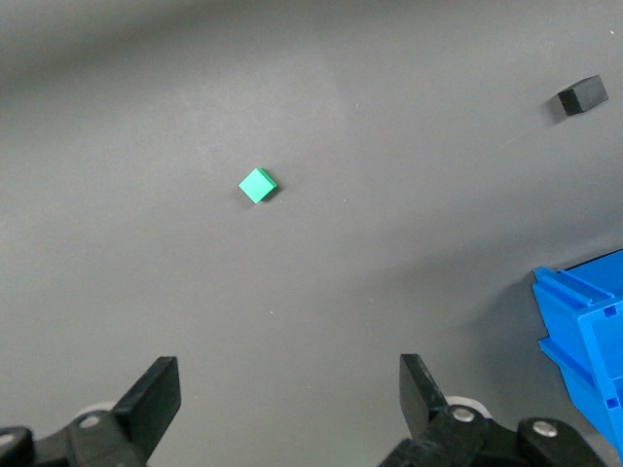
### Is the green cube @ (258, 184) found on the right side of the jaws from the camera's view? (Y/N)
N

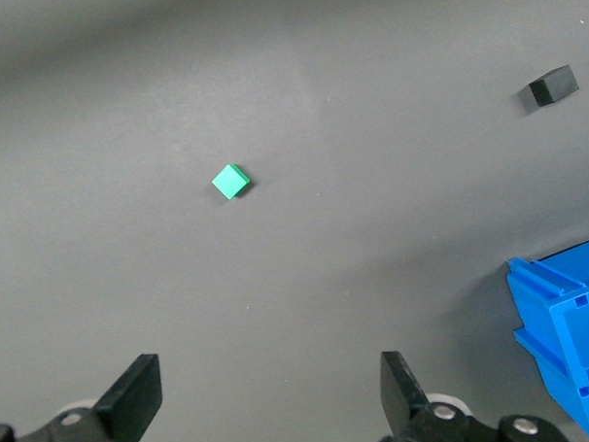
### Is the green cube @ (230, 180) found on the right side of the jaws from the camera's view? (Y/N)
N

